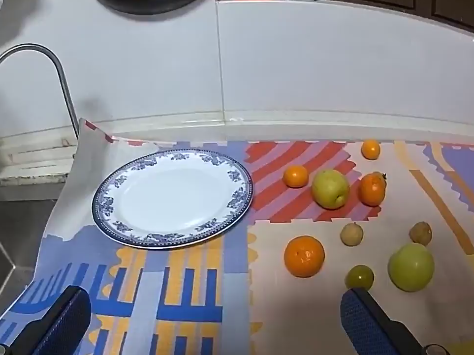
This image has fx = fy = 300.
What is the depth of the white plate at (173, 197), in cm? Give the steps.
True size ≈ 21.8 cm
Edges: (91, 202), (252, 196)
Size in the image = √((252 - 91)² + (202 - 196)²) = 161 px
Distance from the camera = focal length × true size / size in the image = 300 × 21.8 / 161 = 40.6 cm
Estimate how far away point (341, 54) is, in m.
0.411
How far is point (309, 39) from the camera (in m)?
0.401
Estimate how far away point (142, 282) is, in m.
0.300
